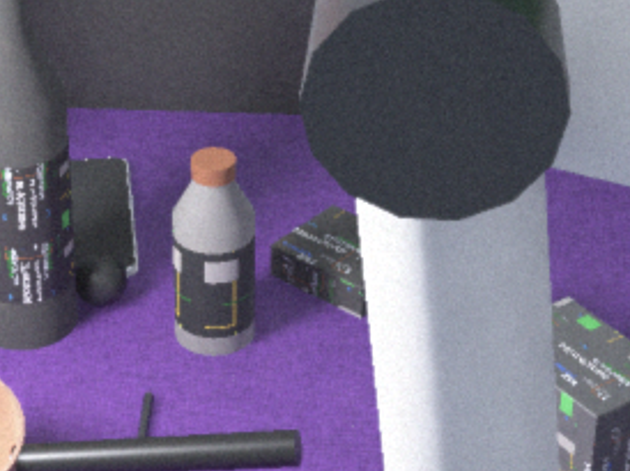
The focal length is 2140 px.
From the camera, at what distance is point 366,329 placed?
1.530 meters

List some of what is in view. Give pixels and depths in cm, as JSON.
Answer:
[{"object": "bottle", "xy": [14, 166], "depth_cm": 141.7}]

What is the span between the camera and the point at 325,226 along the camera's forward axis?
1591 millimetres

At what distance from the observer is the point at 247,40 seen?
1.751 meters

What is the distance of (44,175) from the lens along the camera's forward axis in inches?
56.33

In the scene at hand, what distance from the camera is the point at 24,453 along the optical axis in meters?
1.257
